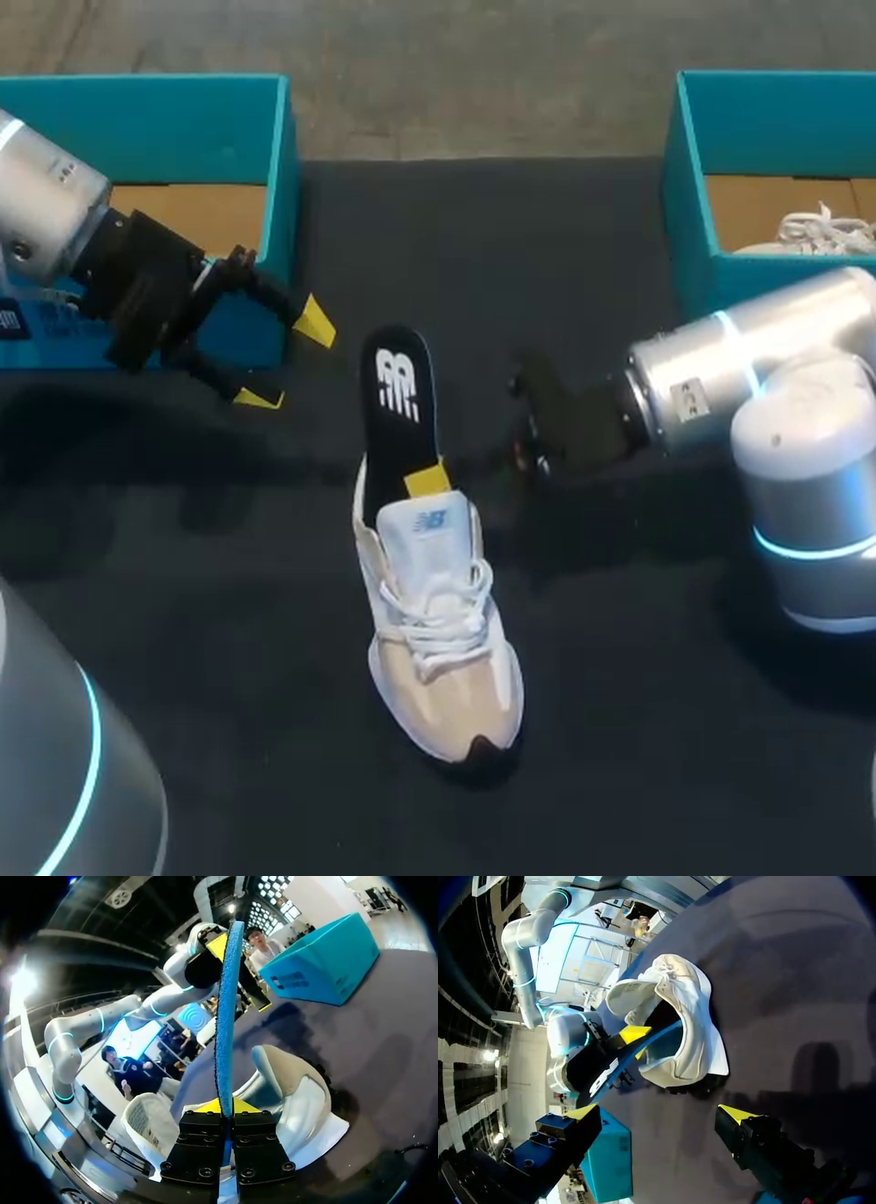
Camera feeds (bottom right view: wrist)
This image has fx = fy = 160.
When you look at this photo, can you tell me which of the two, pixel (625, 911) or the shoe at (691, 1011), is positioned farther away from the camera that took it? Pixel (625, 911)
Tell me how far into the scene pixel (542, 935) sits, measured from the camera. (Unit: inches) About 13.4 inches
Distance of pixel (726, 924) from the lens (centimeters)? About 24.3 centimeters
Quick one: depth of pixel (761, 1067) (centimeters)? About 17.7 centimeters
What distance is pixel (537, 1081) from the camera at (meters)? About 5.227 meters
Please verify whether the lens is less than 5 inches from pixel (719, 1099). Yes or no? No
